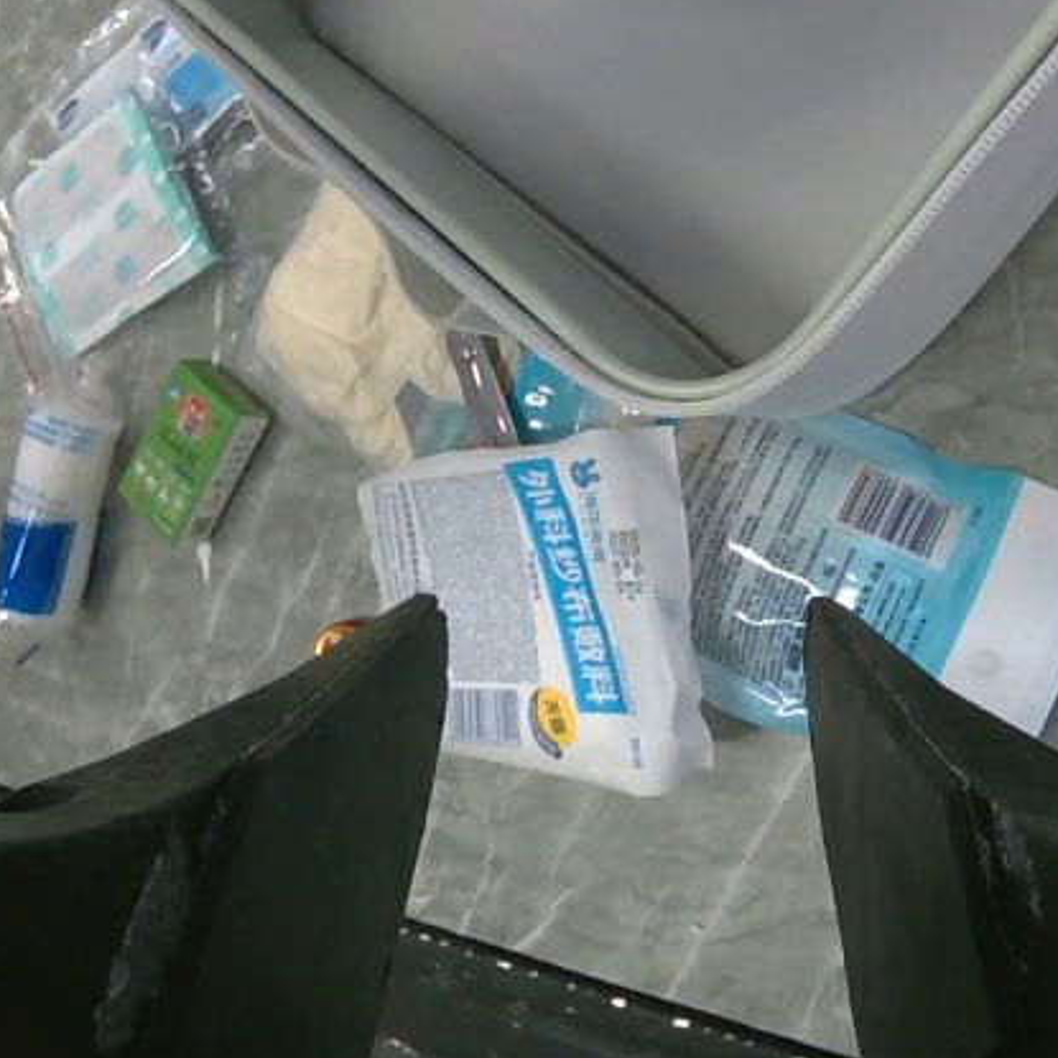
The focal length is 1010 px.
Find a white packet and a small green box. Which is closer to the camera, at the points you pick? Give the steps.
White packet: at (551, 554), depth ≈ 27.7 cm
Small green box: at (207, 427), depth ≈ 34.3 cm
Compare the depths: 27.7 < 34.3
Closer: white packet
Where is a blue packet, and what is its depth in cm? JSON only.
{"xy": [977, 567], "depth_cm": 25.3}
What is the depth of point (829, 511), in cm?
26.5
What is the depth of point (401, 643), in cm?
12.1
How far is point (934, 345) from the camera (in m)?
0.27
